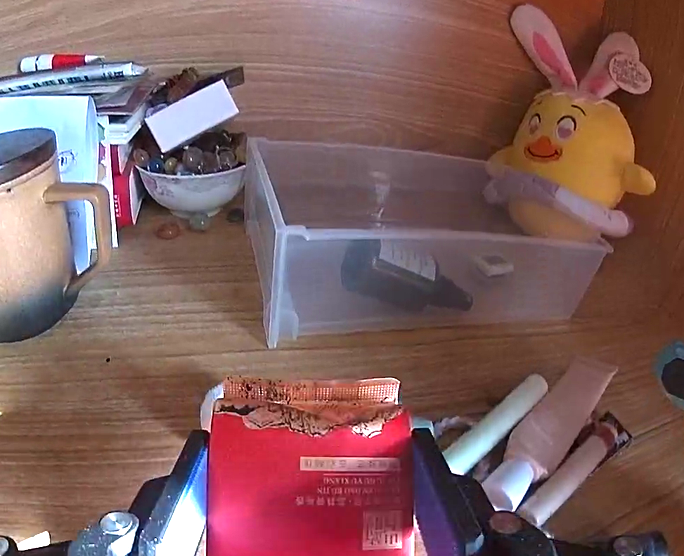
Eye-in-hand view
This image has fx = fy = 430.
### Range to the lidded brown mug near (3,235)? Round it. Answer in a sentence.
The camera's distance to the lidded brown mug near (3,235) comes out to 0.18 m.

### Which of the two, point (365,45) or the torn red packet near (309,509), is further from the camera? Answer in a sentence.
Out of point (365,45) and the torn red packet near (309,509), the one further from the camera is point (365,45).

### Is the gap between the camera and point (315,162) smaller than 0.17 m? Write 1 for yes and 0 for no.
0

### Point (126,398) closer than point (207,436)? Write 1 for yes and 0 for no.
0

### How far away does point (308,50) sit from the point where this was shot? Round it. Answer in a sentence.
As far as I can tell, point (308,50) is 0.39 m from the camera.

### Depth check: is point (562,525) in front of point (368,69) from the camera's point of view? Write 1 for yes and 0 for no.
1

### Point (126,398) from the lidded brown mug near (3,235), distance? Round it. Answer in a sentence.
The straight-line distance between point (126,398) and the lidded brown mug near (3,235) is 0.11 m.

